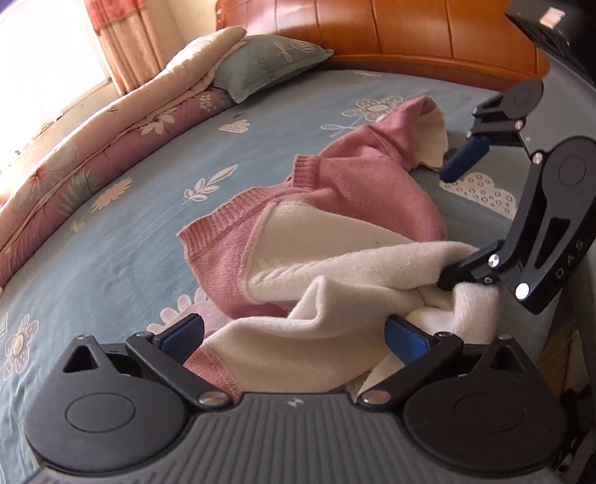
**How far does the wooden headboard @ (x=409, y=33) lie from the point of view of this shot?**
~58.9 centimetres

**Give me the depth of the grey-green pillow @ (x=268, y=63).**
~76.6 centimetres

**Which sits in front relative to the camera, the blue floral bedsheet @ (x=111, y=260) or the rolled floral quilt @ (x=93, y=148)?**
the blue floral bedsheet

**Estimate the distance between the camera and point (x=140, y=423).**
~4.6 centimetres

**Need depth of point (x=173, y=384) from the camera.**
~6.5 centimetres

**Straight-line distance, the wooden headboard @ (x=409, y=33) to the grey-green pillow @ (x=268, y=63)?**
~47.1 centimetres

**From where this photo was taken, how far away is point (x=183, y=107)?**
~79.3 centimetres

